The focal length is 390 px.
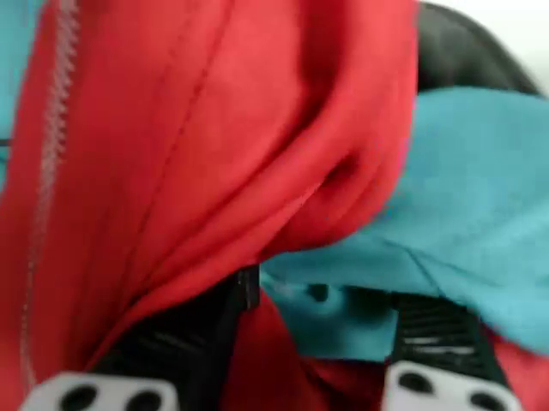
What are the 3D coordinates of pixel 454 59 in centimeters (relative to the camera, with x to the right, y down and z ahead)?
(5.5, -4.2, 11.5)

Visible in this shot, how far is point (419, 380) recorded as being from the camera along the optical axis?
7.9 centimetres

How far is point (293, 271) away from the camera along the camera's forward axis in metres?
0.123

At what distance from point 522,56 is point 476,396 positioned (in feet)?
0.305

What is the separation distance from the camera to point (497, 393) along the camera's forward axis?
0.074 metres

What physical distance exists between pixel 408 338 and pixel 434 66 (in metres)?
0.079

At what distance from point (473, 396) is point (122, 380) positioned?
0.067 meters

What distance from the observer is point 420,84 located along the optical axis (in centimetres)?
11.9

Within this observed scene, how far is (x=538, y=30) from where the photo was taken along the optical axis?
0.360 ft

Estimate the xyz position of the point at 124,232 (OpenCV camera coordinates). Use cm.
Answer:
(-3.2, 0.7, 8.9)

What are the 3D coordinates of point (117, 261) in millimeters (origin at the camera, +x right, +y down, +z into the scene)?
(-35, 14, 91)

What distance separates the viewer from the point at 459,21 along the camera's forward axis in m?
0.112

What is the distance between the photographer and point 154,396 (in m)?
0.074

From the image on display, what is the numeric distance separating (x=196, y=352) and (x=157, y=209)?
3.3cm

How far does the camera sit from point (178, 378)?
0.264 ft

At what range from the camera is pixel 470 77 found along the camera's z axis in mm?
115
